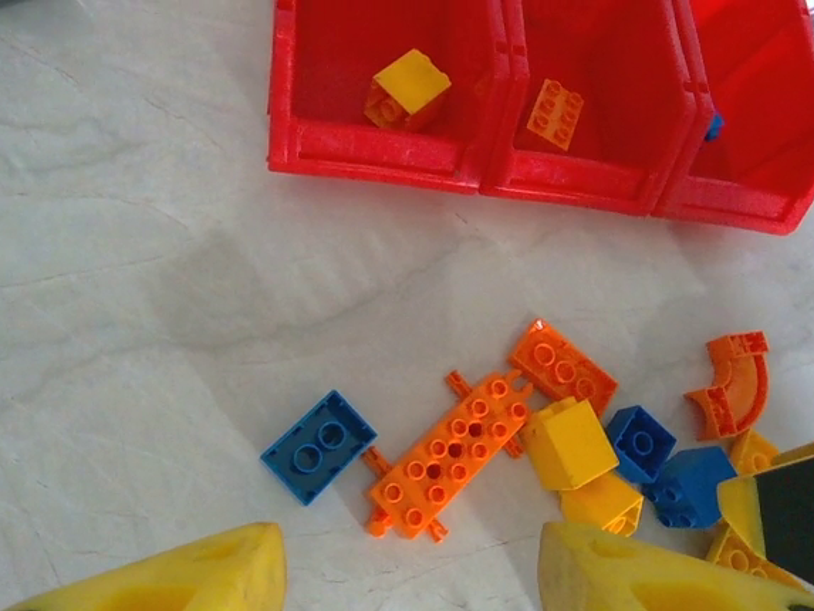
Is the yellow cube at (571,453) more or less of a hazard to an arm working on the right side of the view than to one on the left? more
From the camera's view, would pushing the yellow cube at (571,453) on its left side make it slide toward the blue brick at (331,434)? no
If a vertical crop line were drawn between the blue brick at (331,434) and the yellow brick at (605,503), which side, left or right, should you keep to retain the yellow brick at (605,503)? right
Swinging the camera left or right: which one points it more away from the yellow brick at (605,503)? left
